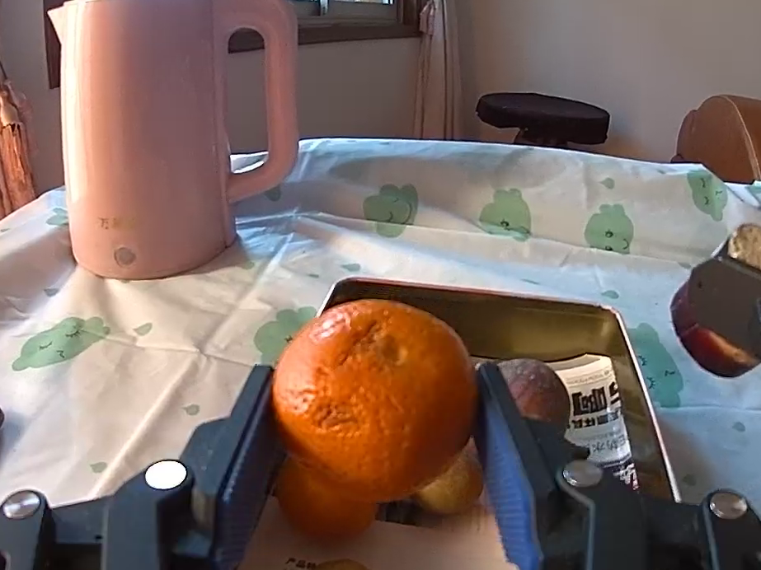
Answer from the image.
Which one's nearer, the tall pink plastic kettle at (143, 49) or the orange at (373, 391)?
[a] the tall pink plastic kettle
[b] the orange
b
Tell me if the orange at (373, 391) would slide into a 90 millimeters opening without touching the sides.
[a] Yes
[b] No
a
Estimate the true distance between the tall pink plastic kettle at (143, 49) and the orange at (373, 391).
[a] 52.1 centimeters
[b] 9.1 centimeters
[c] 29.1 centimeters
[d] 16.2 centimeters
c
